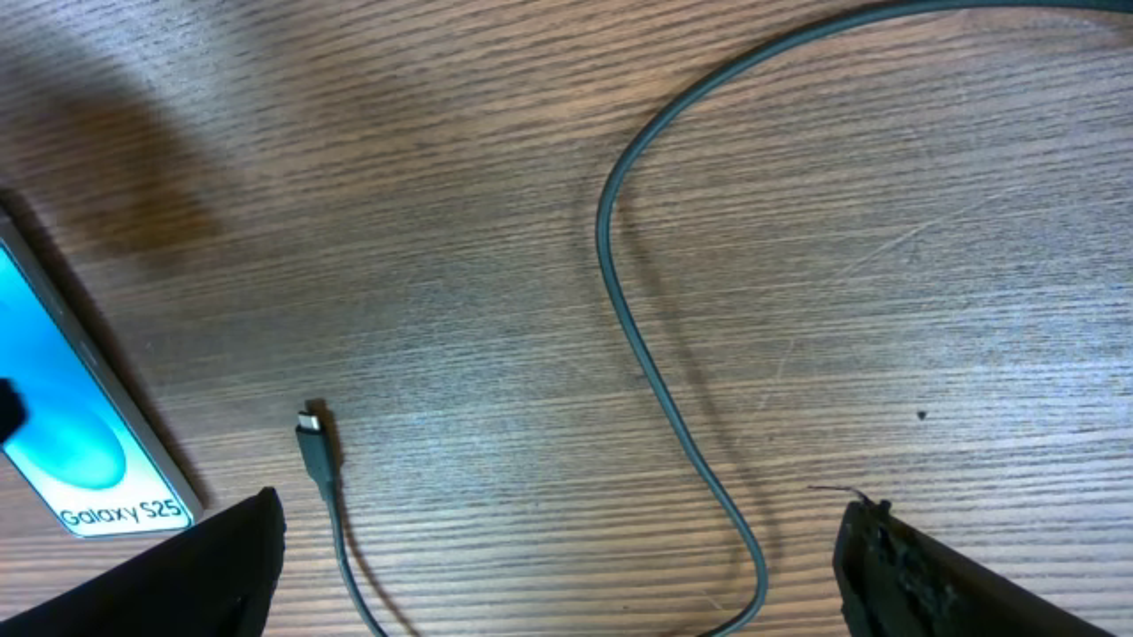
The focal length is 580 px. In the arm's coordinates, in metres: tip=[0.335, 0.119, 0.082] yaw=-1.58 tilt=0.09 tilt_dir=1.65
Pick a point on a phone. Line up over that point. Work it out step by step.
Phone: pixel (89, 457)
Spot straight below the gripper: (589, 302)
Gap right in the picture ≈ -0.196 m
Gap up in the picture ≈ -0.075 m
Picture right, in the arm's axes = (cos(yaw), sin(yaw)) = (cos(-1.58), sin(-1.58)) = (-0.009, -1.000)
Picture up, in the arm's axes = (-sin(yaw), cos(yaw)) = (1.000, -0.009)
Move = gap right × picture right + gap up × picture up = -0.196 × (-0.009, -1.000) + (-0.075) × (1.000, -0.009) = (-0.073, 0.197) m
Target = tip + move = (0.335, 0.119) + (-0.073, 0.197) = (0.262, 0.316) m
Distance to move = √((-0.073)² + 0.197²) = 0.210 m
Already lined up (within 0.02 m)? 0.210 ≥ 0.02, so no
